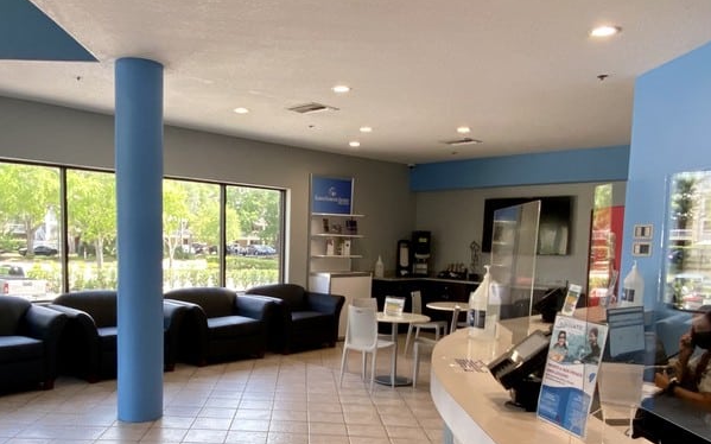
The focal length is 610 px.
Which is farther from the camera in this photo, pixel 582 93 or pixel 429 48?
pixel 582 93

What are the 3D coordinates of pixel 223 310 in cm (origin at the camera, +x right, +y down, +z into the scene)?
(-177, 118, 772)

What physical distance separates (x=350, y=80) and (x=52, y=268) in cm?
387

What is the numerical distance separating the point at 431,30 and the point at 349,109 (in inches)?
99.1

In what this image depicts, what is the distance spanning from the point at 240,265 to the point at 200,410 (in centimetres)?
367

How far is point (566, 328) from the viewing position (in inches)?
68.5

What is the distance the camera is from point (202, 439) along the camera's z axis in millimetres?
4250

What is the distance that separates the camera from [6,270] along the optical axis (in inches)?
239

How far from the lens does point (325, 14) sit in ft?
12.5

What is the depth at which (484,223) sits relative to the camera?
1032 centimetres

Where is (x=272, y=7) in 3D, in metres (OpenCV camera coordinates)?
(-0.51, -1.20, 3.70)

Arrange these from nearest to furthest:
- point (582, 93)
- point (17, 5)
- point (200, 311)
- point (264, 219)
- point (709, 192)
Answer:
point (709, 192)
point (17, 5)
point (582, 93)
point (200, 311)
point (264, 219)

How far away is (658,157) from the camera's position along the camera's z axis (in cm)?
487

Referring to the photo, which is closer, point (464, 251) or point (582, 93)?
point (582, 93)

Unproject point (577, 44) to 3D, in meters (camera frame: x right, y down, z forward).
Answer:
(1.40, -1.11, 4.40)

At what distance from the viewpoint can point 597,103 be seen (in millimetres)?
6173

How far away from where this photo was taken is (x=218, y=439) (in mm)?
4269

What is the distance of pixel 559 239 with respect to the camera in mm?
9346

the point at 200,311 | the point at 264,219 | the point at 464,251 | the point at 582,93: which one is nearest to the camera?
the point at 582,93

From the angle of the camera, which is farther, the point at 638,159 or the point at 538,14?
the point at 638,159

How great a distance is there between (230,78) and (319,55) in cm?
106

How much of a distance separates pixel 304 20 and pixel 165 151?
420 cm

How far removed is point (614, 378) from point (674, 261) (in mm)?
613
